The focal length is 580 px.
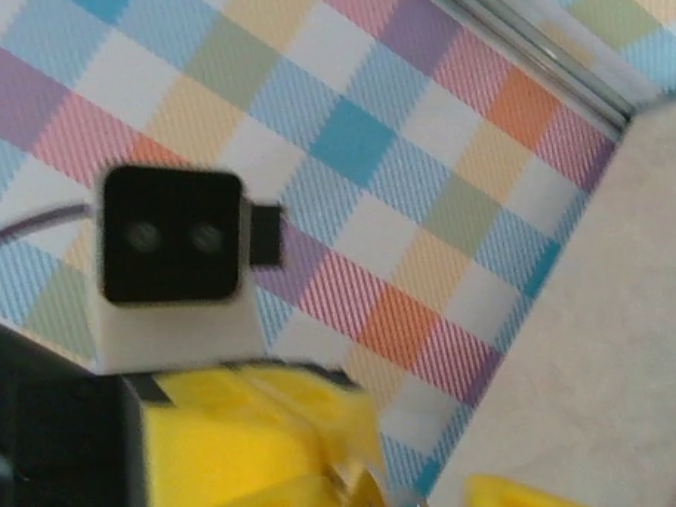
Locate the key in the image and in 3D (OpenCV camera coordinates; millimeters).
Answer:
(367, 498), at (5, 45, 104)

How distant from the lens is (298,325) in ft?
2.428

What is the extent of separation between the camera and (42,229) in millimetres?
688

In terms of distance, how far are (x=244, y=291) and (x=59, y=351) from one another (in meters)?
0.590

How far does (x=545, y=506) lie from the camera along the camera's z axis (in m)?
0.074

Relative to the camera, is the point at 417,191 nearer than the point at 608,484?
No

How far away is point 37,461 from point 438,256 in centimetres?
66.3

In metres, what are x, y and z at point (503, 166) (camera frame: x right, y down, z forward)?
(0.229, -0.120, 0.794)

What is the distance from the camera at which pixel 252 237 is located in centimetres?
18.7

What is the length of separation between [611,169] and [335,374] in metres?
0.686

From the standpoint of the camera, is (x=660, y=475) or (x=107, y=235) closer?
(x=107, y=235)

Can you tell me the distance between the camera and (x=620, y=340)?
20.84 inches

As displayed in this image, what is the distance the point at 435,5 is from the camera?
30.66 inches

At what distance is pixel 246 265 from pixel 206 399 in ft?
0.210

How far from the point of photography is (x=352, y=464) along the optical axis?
10.2 cm

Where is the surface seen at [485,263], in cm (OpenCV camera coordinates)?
(20.4, 1.4, 78.8)

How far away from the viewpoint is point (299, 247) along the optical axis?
74.2cm

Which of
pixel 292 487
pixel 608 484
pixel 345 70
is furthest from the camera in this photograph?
pixel 345 70
